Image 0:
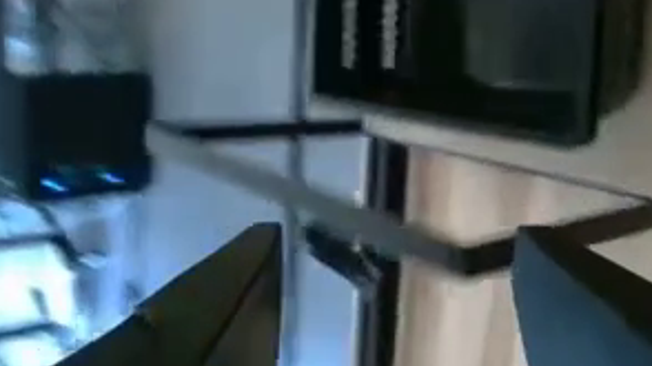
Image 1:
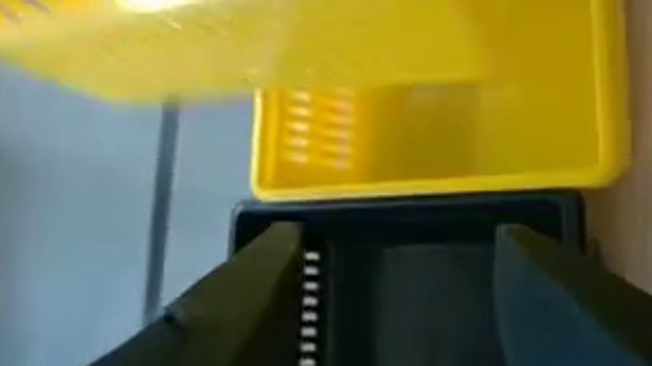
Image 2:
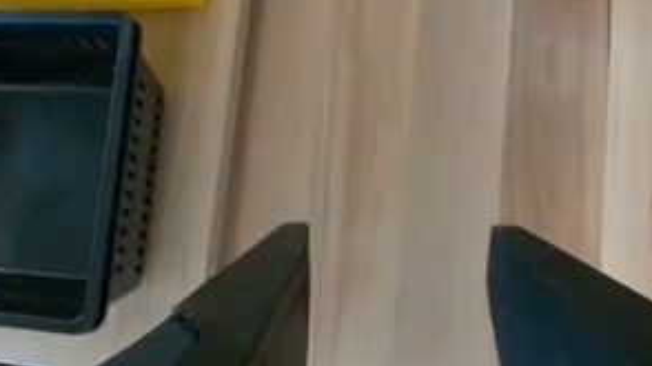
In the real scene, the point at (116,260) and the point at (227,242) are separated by 0.09 m, point to point.
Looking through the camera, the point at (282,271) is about 0.09 m away.
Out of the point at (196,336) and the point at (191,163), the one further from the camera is the point at (191,163).
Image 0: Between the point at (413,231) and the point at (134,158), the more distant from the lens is the point at (134,158).
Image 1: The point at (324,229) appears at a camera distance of 0.32 m.
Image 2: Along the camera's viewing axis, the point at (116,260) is 0.26 m out.
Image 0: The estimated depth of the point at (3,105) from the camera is 2.67 m.
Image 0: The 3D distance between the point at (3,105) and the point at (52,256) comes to 0.72 m.
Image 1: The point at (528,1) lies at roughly 0.32 m from the camera.
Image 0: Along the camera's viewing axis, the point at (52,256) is 3.07 m out.
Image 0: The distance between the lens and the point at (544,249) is 0.10 m.
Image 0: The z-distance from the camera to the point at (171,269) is 2.83 m.
